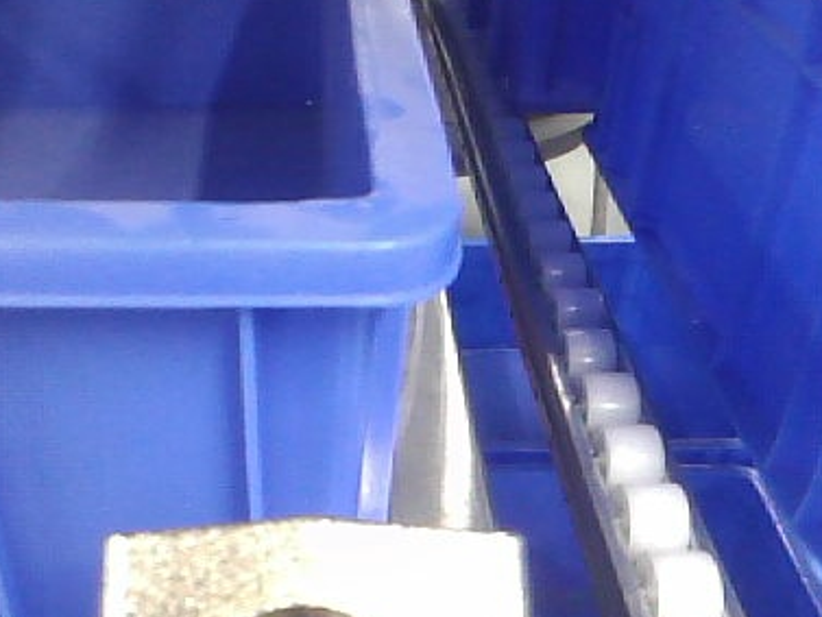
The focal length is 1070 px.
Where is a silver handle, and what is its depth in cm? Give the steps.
Location: (312, 583)
Endpoints: (102, 589), (525, 582)
Apparent span = √((525 − 102)² + (589 − 582)²) = 423 px
Physical span ≈ 4.6 cm
Depth = focal length × physical span ÷ apparent span = 1070 × 4.6 ÷ 423 = 11.6 cm
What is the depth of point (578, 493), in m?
0.42
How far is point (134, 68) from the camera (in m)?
0.63
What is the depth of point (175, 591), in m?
0.11
